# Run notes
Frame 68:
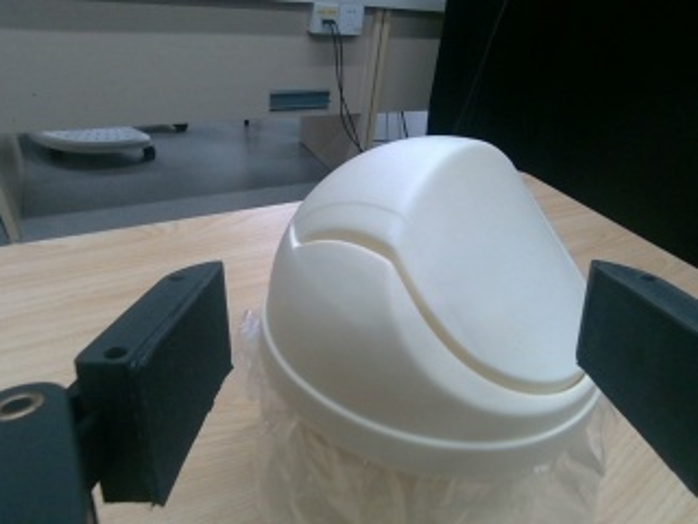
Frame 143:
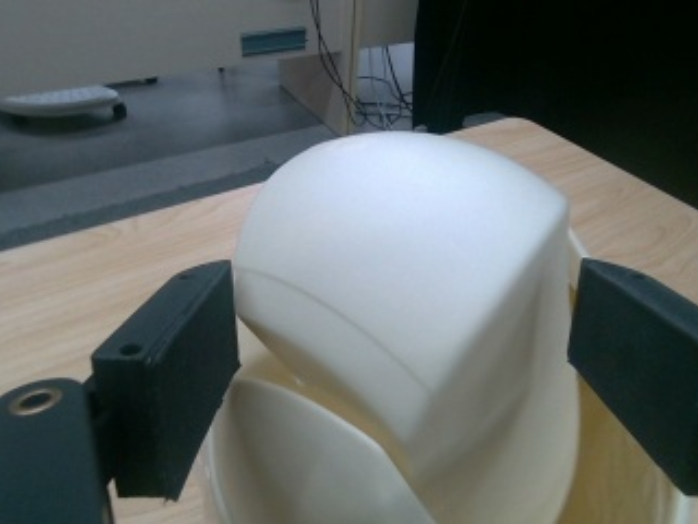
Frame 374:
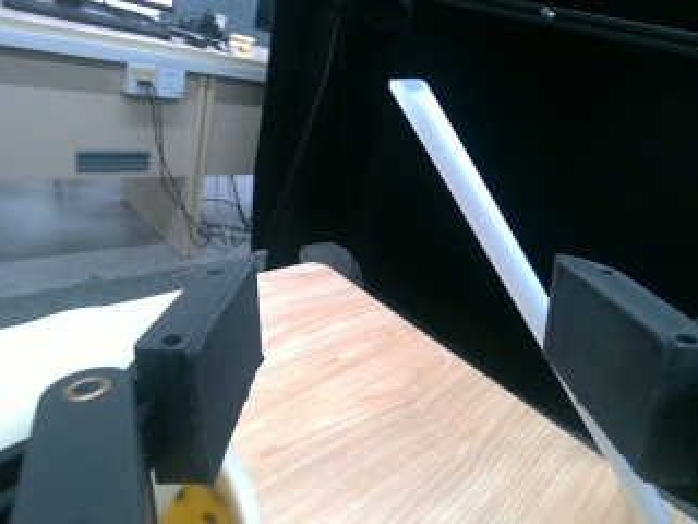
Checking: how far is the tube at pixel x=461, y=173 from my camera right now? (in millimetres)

167

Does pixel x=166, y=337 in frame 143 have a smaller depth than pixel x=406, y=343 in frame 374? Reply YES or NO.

YES

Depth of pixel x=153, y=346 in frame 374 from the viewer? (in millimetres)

67

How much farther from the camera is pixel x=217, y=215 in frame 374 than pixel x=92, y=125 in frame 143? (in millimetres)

271

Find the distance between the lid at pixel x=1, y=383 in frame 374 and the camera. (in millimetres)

379

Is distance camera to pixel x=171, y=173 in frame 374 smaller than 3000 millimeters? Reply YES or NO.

YES

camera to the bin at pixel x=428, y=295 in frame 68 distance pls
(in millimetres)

136

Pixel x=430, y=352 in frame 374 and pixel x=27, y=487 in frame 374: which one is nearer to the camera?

pixel x=27, y=487 in frame 374

